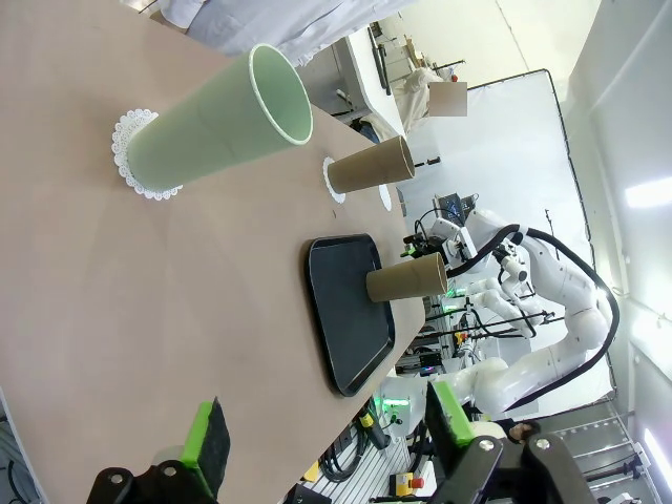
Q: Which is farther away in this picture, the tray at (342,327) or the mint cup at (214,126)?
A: the tray
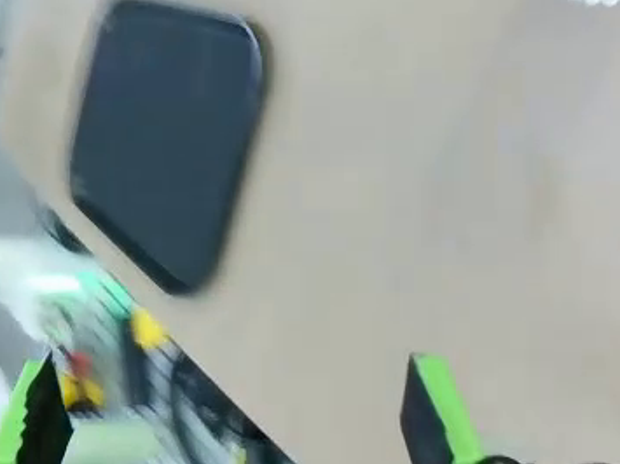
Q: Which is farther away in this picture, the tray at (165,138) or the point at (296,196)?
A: the tray at (165,138)
